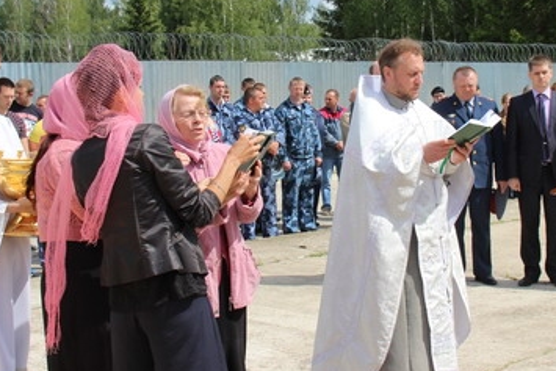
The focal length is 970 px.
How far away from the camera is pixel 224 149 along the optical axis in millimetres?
4963

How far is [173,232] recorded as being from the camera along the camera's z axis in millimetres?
3639

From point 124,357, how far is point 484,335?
12.4 feet

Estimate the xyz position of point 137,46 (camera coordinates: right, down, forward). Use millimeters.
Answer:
(-2653, -2626, 18219)

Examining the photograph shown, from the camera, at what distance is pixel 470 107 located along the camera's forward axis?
28.4ft

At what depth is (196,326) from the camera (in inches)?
144

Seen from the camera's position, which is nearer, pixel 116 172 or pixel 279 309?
pixel 116 172

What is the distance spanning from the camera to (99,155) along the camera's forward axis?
363 cm

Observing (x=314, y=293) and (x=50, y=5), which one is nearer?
(x=314, y=293)

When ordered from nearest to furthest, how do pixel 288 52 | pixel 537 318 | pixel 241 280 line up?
pixel 241 280 < pixel 537 318 < pixel 288 52

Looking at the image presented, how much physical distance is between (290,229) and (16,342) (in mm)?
7604

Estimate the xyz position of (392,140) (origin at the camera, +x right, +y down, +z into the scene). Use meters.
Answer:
(0.61, -0.24, 5.10)

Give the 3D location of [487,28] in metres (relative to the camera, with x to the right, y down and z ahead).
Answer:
(9.66, -7.20, 43.82)

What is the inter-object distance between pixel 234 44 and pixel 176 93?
15497mm

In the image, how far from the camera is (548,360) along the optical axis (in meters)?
6.17

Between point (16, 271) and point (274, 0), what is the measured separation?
5042cm

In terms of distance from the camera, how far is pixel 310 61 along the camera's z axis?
22.2 metres

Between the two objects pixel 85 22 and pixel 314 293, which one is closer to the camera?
pixel 314 293

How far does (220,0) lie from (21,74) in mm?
31508

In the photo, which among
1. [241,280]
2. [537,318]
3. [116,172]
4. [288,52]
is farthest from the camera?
[288,52]

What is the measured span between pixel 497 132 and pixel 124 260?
6.10 m

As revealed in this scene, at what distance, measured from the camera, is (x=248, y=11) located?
48.4 meters

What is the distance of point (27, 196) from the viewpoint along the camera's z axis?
455cm
